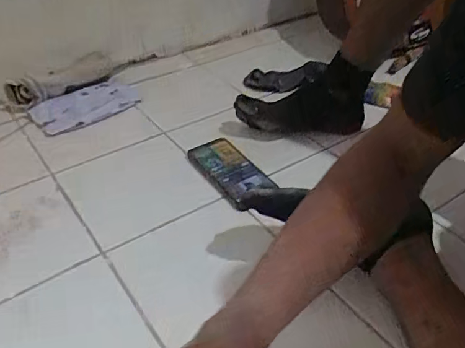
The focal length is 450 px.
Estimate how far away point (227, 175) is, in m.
0.695
